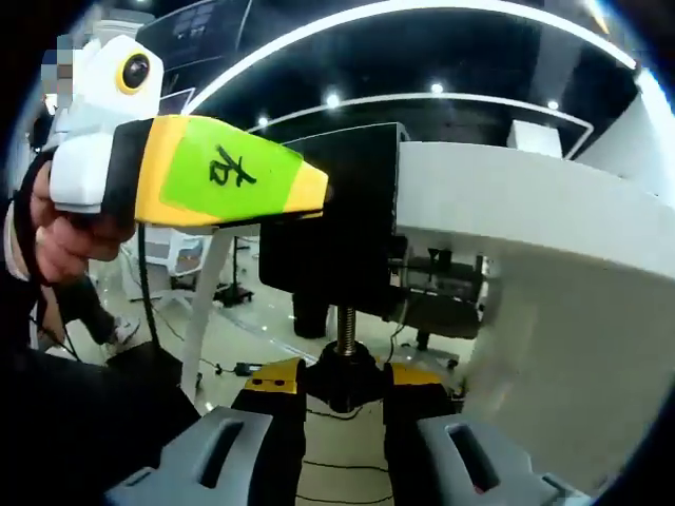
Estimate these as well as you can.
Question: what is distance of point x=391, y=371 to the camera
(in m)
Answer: 0.086 m.

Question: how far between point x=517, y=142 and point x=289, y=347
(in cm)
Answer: 346.9 cm.

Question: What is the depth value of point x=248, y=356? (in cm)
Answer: 102.5 cm.

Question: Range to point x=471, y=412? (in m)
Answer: 0.590 m.

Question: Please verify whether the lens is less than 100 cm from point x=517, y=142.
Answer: Nope.

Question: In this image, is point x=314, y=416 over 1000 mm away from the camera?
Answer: Nope.

